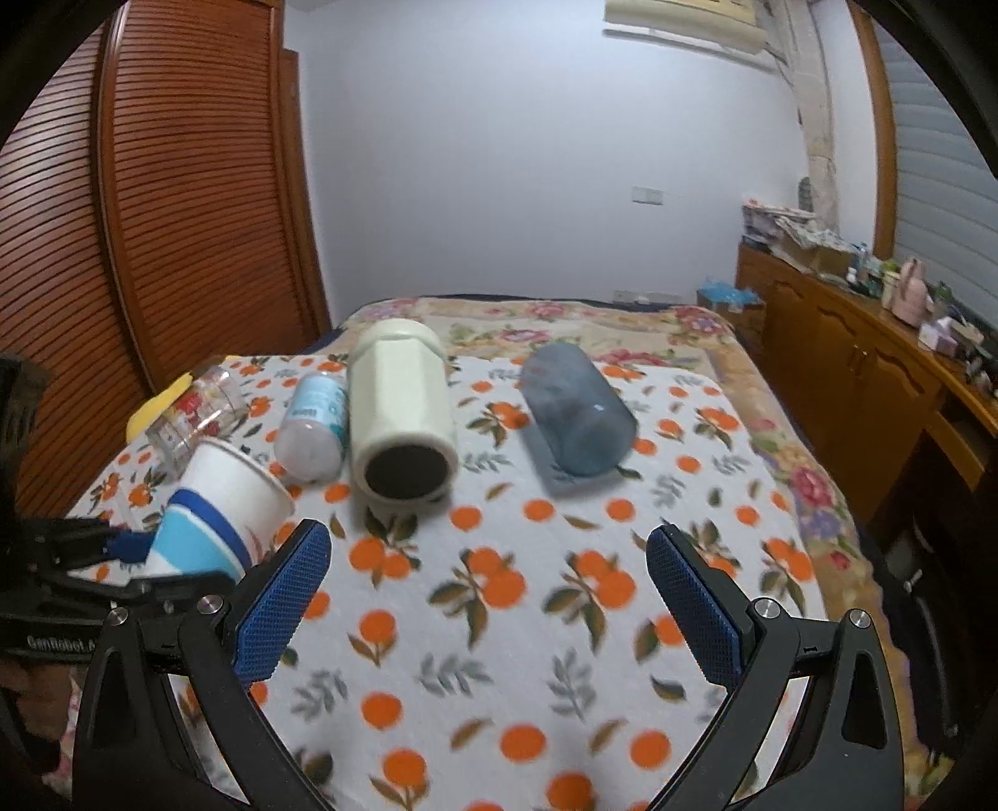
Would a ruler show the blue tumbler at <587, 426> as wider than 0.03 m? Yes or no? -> Yes
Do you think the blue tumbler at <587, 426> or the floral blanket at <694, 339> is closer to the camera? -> It looks like the blue tumbler is nearer.
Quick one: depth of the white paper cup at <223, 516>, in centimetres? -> That's 14.7 cm.
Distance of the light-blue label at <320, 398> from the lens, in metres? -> It's 0.286 m away.
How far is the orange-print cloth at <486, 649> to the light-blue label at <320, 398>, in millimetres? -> Somewhere around 221 mm.
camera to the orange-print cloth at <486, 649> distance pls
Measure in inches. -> Depth: 6.8 in.
